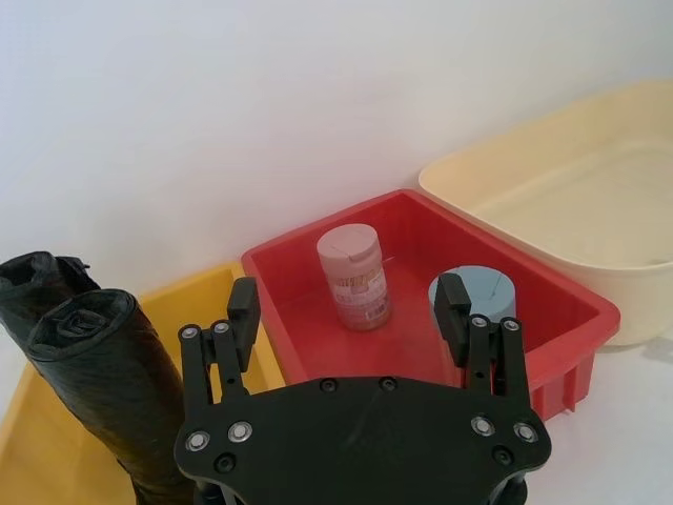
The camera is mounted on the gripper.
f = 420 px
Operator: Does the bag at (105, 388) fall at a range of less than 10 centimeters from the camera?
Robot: Nope.
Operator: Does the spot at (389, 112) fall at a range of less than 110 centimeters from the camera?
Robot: Yep.
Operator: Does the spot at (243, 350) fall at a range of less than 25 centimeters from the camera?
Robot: Yep.
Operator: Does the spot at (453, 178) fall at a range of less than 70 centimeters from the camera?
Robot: Yep.
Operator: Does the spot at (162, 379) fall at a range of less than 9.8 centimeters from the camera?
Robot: Nope.
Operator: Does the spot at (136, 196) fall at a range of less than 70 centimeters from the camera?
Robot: Yep.
